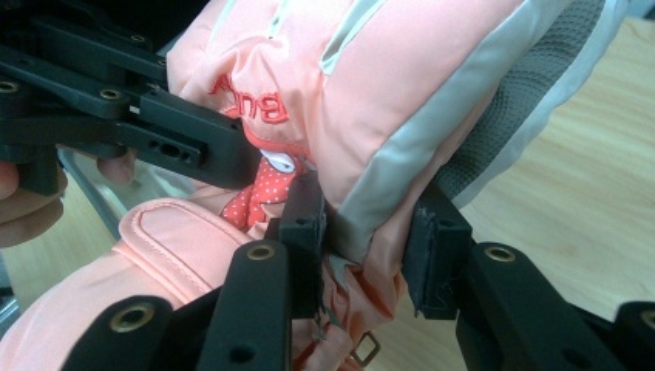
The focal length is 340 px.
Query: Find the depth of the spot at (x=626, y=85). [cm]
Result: 28.7 centimetres, roughly.
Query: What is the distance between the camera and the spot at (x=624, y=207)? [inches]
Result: I'd estimate 9.4 inches.
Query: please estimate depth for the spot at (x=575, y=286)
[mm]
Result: I'd say 220 millimetres.
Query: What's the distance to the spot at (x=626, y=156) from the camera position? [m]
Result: Around 0.256 metres.
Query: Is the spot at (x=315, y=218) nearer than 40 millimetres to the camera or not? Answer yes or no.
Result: No.
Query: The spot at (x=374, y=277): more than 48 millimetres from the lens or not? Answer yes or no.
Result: Yes.
